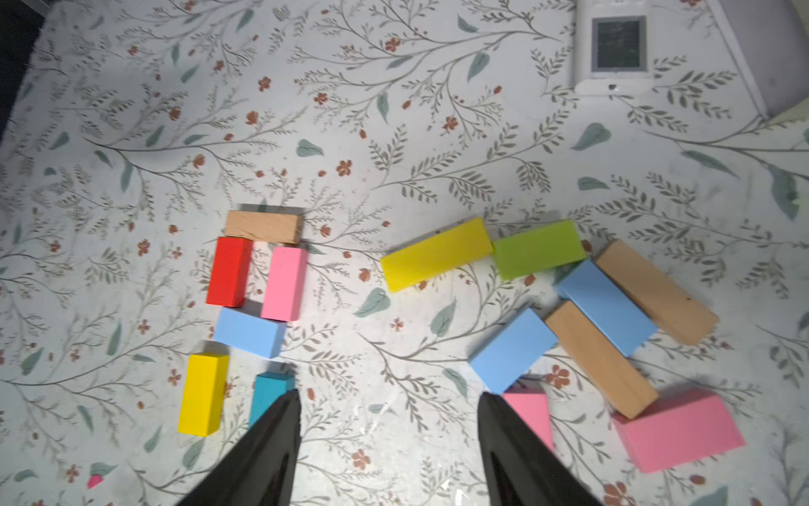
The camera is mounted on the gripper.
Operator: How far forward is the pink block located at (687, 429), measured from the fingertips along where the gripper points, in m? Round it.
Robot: ~0.05 metres.
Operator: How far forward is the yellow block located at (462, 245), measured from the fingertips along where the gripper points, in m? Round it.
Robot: ~0.14 metres.
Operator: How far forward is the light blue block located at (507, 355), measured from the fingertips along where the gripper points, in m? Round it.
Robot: ~0.09 metres.
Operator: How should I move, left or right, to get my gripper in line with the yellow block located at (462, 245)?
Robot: Right.
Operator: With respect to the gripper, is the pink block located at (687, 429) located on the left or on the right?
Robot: Right.
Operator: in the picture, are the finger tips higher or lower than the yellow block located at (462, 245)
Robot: Lower.
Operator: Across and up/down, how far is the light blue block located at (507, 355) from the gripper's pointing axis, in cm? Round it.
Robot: Right 8 centimetres and down 7 centimetres.
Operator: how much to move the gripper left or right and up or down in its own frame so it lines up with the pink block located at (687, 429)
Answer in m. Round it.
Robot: Right 0.19 metres and down 0.09 metres.
